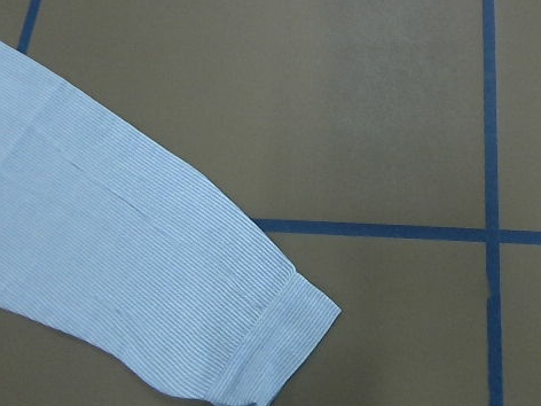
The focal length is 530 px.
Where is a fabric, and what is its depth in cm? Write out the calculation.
Pixel: (111, 243)
Edges: (55, 328), (171, 154)
Size in pixels = √((171 − 55)² + (328 − 154)²) = 209 px
Physical size ≈ 15.2 cm
Distance = focal length × physical size / size in pixels = 530 × 15.2 / 209 = 38.5 cm
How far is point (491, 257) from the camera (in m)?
0.39
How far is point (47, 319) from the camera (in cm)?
38.9
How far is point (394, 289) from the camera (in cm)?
38.5
